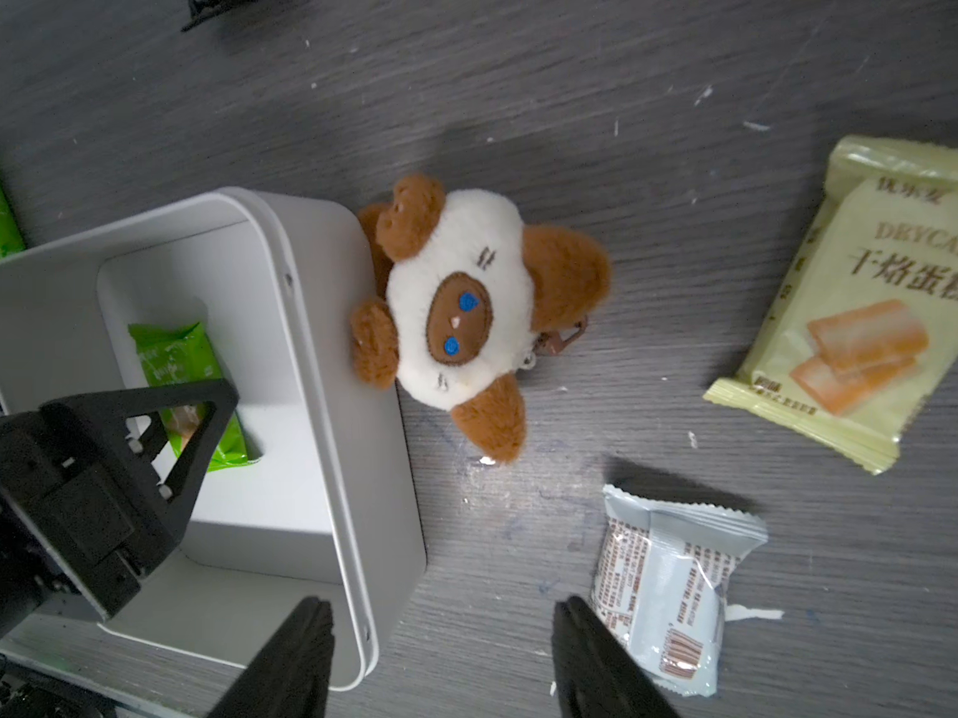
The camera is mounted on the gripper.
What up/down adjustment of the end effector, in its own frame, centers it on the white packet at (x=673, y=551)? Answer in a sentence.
The up/down offset of the white packet at (x=673, y=551) from the tool axis, in the gripper's own frame, is 3.6 cm down.
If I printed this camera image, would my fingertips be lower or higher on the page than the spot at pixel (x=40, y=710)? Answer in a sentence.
In the camera image, the fingertips appear higher than the spot at pixel (x=40, y=710).
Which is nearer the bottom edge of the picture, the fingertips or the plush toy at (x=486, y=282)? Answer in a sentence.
The fingertips are nearer the bottom of the picture than the plush toy at (x=486, y=282).
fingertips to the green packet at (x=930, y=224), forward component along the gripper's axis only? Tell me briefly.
Estimated 5.5 cm.
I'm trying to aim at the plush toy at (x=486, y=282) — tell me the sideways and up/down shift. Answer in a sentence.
Translate 0.9 cm to the right and 5.3 cm up.
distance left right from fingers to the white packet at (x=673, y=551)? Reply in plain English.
Roughly 7.9 cm to the right for the white packet at (x=673, y=551).
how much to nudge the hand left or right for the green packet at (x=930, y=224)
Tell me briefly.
About 12.6 cm to the right.
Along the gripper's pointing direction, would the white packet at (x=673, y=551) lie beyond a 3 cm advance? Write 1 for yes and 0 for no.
1
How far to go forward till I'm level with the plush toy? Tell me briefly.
Approximately 6.9 cm.
